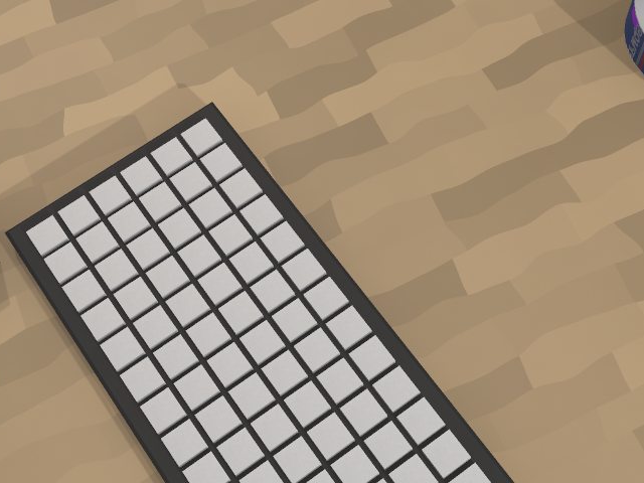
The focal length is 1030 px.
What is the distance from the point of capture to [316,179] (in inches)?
21.72

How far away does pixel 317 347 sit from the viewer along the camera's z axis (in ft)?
1.626

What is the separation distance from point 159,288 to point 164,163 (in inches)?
2.77

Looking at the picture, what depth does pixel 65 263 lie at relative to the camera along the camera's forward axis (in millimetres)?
522

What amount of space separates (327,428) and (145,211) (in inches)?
5.88

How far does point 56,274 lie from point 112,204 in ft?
0.150

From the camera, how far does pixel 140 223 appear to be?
0.528 metres

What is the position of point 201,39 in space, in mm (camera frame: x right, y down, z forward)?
(-69, -116, 593)

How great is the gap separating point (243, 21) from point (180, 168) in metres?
0.107

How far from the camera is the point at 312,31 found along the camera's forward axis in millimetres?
590

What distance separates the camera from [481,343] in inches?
20.05

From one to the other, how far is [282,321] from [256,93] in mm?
143

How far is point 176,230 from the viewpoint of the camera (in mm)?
526

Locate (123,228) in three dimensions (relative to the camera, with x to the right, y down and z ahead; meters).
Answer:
(-0.102, -0.006, 0.528)

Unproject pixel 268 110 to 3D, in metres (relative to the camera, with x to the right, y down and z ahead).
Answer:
(-0.030, -0.073, 0.571)

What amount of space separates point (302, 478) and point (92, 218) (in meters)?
0.173

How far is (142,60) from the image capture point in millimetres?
589

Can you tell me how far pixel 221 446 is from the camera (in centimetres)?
47.9
